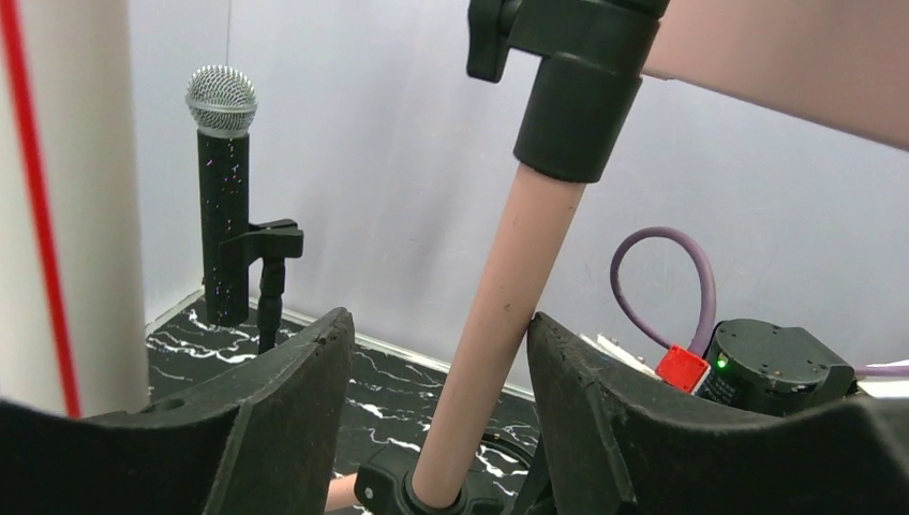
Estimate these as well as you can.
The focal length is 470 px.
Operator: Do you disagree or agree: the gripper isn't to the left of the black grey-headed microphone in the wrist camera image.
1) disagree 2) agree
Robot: 2)
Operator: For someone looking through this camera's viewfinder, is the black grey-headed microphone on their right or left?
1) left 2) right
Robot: 1)
